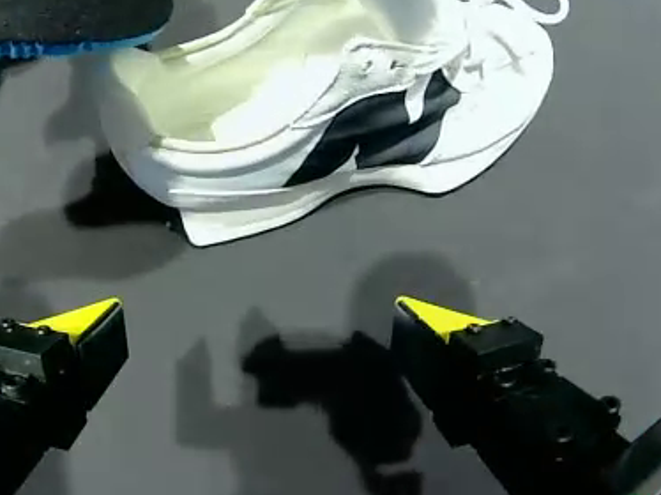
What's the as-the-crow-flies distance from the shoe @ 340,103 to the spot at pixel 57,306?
About 0.238 m apart.
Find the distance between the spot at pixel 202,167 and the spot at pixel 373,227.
Around 0.114 m, point to point.
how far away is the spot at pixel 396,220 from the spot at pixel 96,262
0.205 m or so.
